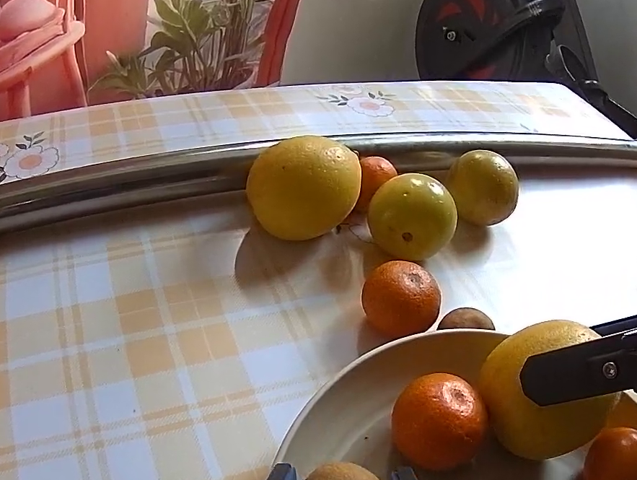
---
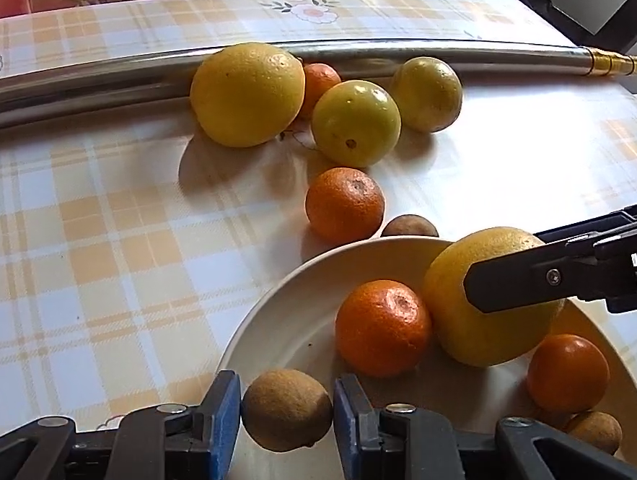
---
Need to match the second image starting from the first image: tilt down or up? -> down
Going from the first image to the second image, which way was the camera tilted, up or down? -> down
